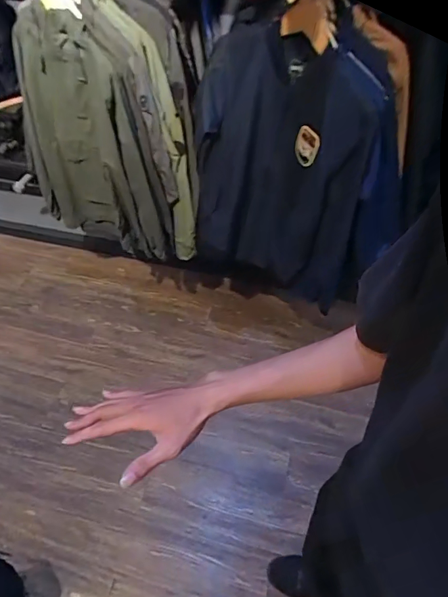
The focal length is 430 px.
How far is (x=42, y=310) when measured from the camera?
73.79 inches

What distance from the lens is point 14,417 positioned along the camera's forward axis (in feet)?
5.245

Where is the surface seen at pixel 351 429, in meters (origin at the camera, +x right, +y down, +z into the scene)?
(0.449, 0.459, 1.504)

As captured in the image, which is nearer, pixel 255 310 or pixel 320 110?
pixel 320 110

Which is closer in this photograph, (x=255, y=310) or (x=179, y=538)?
(x=179, y=538)

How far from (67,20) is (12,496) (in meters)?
1.416

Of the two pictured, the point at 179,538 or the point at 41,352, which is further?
the point at 41,352

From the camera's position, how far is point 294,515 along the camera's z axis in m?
1.377

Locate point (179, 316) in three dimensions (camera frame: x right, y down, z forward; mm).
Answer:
(-195, 77, 1850)

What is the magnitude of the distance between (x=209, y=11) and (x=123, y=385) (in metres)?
1.324

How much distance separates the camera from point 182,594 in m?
1.272

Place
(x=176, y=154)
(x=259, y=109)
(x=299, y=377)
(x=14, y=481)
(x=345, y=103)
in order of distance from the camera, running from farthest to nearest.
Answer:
(x=14, y=481) → (x=176, y=154) → (x=259, y=109) → (x=345, y=103) → (x=299, y=377)

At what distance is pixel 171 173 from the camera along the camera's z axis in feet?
4.049

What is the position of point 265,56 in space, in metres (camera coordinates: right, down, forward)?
(0.094, -0.558, 0.985)

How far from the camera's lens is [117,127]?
1.068 metres

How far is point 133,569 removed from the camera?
4.294ft

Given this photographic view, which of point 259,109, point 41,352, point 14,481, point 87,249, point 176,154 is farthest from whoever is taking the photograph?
point 87,249

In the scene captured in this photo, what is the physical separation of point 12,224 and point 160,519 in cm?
160.4

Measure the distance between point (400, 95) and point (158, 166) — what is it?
65.0 cm

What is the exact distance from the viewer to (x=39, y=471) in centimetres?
146.8

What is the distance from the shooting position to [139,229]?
1407 millimetres

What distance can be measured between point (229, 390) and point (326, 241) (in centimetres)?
76.4
